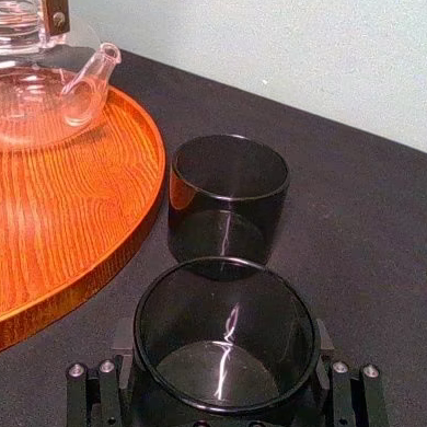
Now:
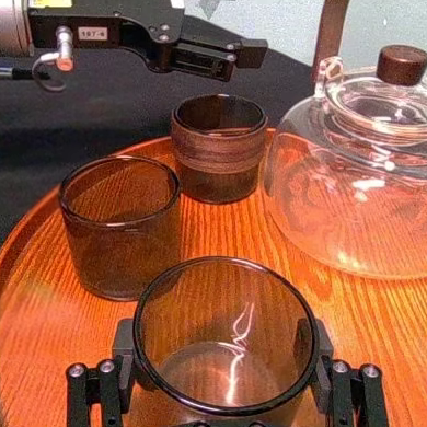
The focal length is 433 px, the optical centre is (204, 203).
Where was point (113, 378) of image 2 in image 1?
on the gripper
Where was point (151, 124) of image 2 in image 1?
out of view
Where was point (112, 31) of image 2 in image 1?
out of view
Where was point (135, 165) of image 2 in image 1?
out of view
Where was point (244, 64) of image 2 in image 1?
out of view
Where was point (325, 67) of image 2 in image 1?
out of view
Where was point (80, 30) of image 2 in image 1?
out of view
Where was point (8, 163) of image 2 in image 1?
out of view
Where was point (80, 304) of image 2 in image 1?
out of view
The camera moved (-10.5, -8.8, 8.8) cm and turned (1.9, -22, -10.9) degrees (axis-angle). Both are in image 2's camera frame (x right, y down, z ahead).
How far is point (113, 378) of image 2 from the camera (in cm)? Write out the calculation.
Match in image 1: it moves with the camera, so can't triangulate
Depth by eye ~ 14.9 cm
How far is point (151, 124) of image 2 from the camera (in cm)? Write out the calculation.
Match in image 1: out of view, so can't triangulate
Depth by eye ~ 43.7 cm
